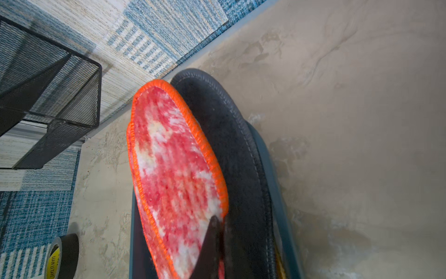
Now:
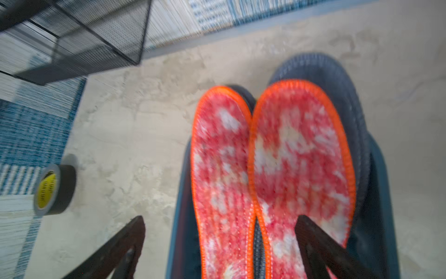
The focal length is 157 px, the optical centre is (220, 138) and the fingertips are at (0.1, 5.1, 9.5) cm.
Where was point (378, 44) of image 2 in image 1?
[279, 39]
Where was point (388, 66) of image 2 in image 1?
[291, 55]
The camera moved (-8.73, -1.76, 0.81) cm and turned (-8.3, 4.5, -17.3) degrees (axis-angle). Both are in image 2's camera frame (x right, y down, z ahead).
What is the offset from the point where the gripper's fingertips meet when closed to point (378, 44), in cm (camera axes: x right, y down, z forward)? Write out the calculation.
Match in image 1: (279, 39)
Lens distortion: small
Corrected for the turn = (279, 39) rotated by (8.3, -4.5, 17.3) degrees = (302, 31)
Shift in x = 302 - 378 = -76 px
Pixels from centre = 302 - 220 = 82 px
Depth = (focal length × move right - pixels from centre × move ahead) / shift = (157 × (-8.73) - 82 × 0.81) / (-76) = (-1370.61 - 66.42) / (-76) = -1437.03 / (-76) = 18.9 cm
Right of the camera ≈ 19.2 cm
Down from the camera ≈ -10.6 cm
From the fingertips = (right, down, depth) - fingertips = (19.2, -10.6, 18.9) - (0.1, 5.1, 9.5) = (19.1, -15.7, 9.4) cm
Between the fingers? no
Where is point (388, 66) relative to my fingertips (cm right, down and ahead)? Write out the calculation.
Match in image 1: (291, 55)
Lens distortion: small
Corrected for the turn = (291, 55) rotated by (8.3, -4.5, 17.3) degrees = (307, 53)
Shift in x = 307 - 388 = -81 px
Pixels from centre = 307 - 220 = 87 px
Depth = (focal length × move right - pixels from centre × move ahead) / shift = (157 × (-8.73) - 87 × 0.81) / (-81) = (-1370.61 - 70.47) / (-81) = -1441.08 / (-81) = 17.8 cm
Right of the camera ≈ 19.2 cm
Down from the camera ≈ -7.7 cm
From the fingertips = (right, down, depth) - fingertips = (19.2, -7.7, 17.8) - (0.1, 5.1, 9.5) = (19.1, -12.8, 8.3) cm
Between the fingers? no
